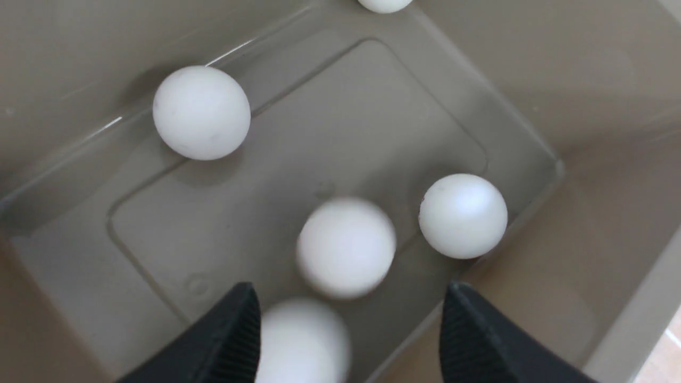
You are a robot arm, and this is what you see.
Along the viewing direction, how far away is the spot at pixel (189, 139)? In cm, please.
19.2 centimeters
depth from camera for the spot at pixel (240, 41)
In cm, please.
24.9 centimeters
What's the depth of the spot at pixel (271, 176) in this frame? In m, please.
0.230 meters
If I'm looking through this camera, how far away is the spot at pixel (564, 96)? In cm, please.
25.4 centimeters
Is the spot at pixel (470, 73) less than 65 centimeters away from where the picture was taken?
Yes
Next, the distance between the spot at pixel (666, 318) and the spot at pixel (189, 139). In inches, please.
7.1 inches
